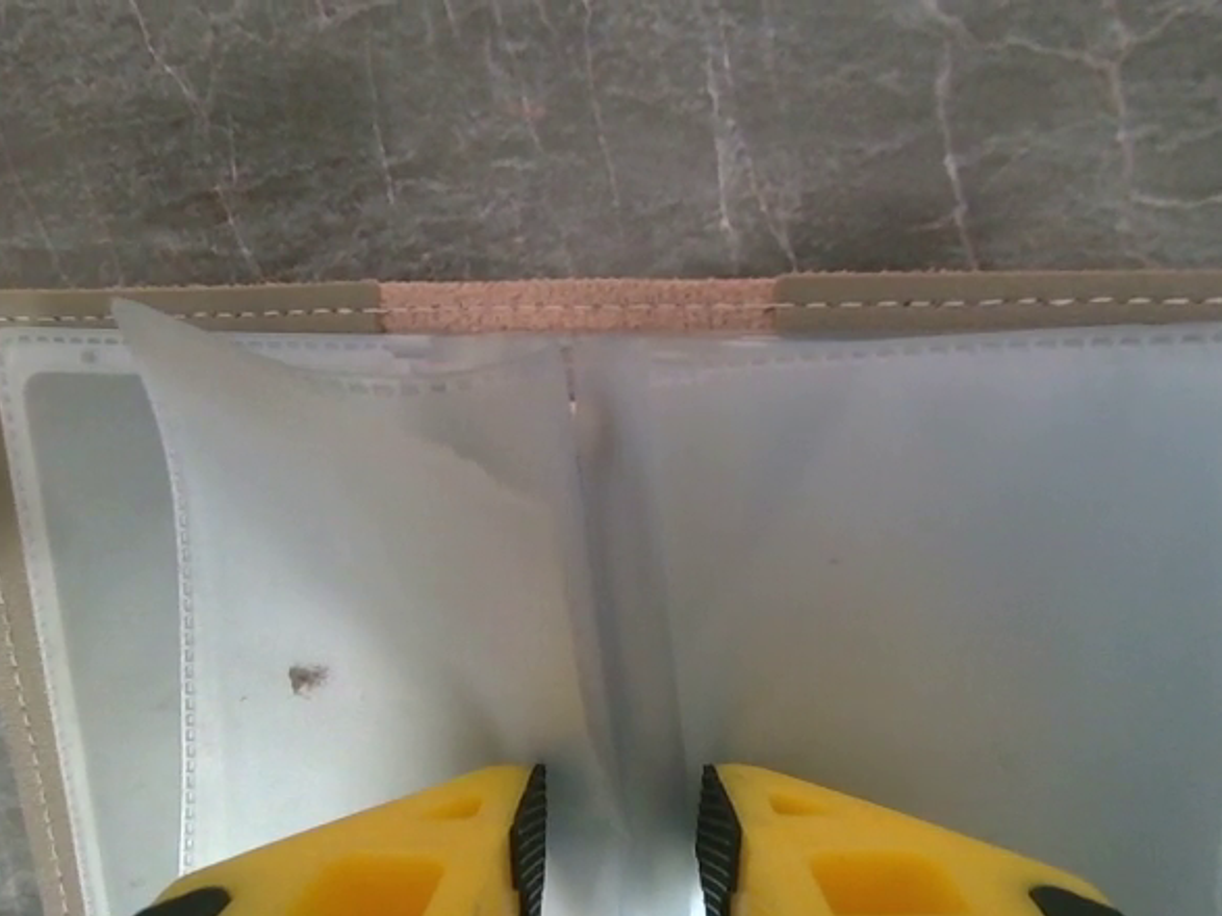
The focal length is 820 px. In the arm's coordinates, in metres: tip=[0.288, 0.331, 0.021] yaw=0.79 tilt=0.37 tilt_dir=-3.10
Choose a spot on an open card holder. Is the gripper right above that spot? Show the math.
Open card holder: at (5, 627)
Spot straight below the gripper: (629, 798)
Gap right in the image ≈ -0.096 m
Gap up in the image ≈ 0.010 m
Image right, in the arm's axes = (cos(yaw), sin(yaw)) = (cos(0.79), sin(0.79)) = (0.704, 0.710)
Image up, in the arm's axes = (-sin(yaw), cos(yaw)) = (-0.710, 0.704)
Move = gap right × image right + gap up × image up = -0.096 × (0.704, 0.710) + 0.010 × (-0.710, 0.704) = (-0.075, -0.061) m
New position = tip + move = (0.288, 0.331) + (-0.075, -0.061) = (0.213, 0.270) m
Distance to move = √((-0.075)² + (-0.061)²) = 0.097 m
Lined up (within 0.02 m)? 0.097 ≥ 0.02, so no
